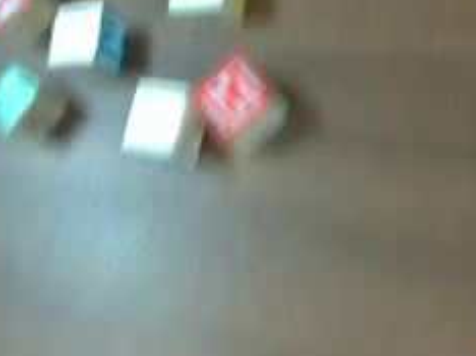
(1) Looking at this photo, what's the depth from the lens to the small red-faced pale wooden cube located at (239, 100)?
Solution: around 31.2 centimeters
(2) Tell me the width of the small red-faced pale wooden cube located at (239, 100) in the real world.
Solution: around 3.7 centimeters
